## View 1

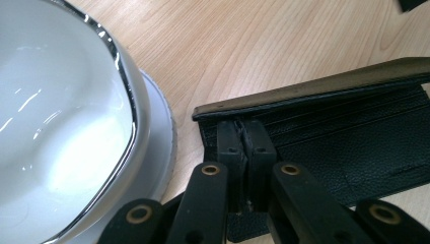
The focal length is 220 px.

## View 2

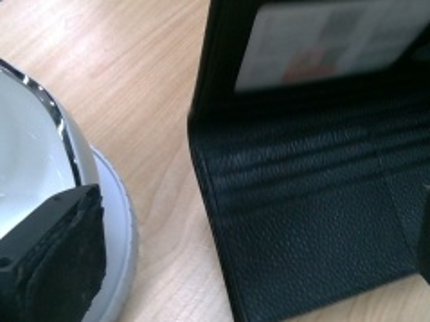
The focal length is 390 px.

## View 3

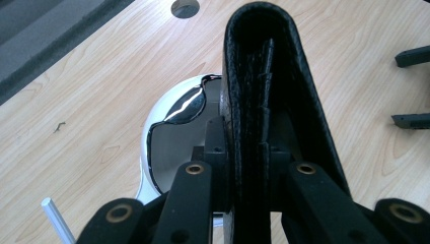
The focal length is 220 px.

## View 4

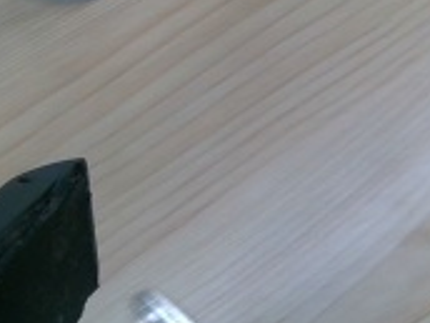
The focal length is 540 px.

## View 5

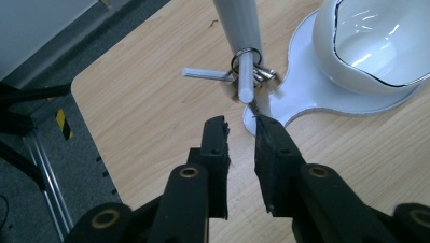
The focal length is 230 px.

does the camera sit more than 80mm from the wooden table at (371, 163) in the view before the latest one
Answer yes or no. yes
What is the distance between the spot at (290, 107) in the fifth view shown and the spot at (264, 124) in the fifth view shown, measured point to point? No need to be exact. 221mm
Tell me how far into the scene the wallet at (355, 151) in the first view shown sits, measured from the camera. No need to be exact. 165mm
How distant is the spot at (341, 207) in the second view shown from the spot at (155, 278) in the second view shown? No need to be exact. 105mm
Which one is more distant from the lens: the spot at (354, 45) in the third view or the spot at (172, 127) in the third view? the spot at (354, 45) in the third view
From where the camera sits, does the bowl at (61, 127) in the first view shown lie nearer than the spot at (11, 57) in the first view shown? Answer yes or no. no
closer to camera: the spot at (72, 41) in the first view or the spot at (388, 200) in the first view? the spot at (72, 41) in the first view
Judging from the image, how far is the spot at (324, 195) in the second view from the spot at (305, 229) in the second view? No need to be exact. 20mm
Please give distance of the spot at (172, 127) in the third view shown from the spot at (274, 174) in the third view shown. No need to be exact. 113mm
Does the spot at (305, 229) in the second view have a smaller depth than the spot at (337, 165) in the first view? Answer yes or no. no
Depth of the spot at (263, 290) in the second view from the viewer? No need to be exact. 180mm
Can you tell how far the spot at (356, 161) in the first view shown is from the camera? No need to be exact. 163mm
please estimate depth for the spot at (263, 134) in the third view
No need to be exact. 80mm
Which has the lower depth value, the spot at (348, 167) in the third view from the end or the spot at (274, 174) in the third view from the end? the spot at (274, 174) in the third view from the end
